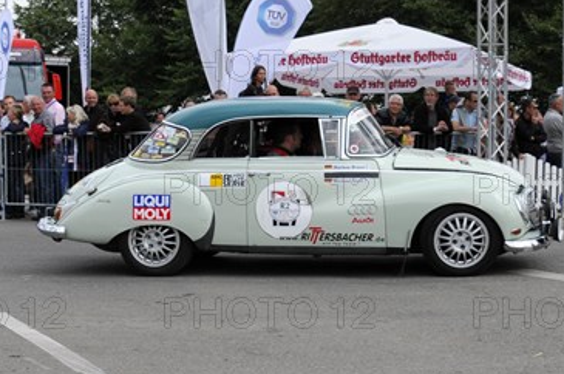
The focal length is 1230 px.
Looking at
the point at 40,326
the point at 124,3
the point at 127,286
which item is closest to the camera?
the point at 40,326

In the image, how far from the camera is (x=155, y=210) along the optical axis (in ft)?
39.2

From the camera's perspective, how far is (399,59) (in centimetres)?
2048

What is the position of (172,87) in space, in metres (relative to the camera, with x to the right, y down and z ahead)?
(-4.52, -4.10, 51.03)

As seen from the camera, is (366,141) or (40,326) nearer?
(40,326)

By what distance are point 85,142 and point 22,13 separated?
196ft

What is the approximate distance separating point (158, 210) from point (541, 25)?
32200 millimetres

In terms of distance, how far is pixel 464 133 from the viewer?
1924 cm

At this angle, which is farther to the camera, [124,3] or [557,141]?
[124,3]

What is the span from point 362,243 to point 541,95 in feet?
110

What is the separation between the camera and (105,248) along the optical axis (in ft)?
40.8

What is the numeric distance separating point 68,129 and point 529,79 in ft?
28.3

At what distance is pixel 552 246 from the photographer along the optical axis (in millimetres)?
14590

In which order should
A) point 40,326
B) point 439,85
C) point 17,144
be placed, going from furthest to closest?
point 439,85 → point 17,144 → point 40,326

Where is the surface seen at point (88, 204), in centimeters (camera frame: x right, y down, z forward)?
(-188, 17, 1207)

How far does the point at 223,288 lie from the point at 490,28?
9.47m

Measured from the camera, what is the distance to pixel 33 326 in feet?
30.6

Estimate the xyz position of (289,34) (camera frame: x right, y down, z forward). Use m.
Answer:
(0.13, -2.58, 20.98)

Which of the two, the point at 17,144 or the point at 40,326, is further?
the point at 17,144

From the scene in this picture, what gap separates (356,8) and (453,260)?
3660 cm

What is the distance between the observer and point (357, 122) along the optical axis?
12076mm

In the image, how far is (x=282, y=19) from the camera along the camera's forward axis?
21.0 metres

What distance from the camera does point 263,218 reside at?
39.1ft
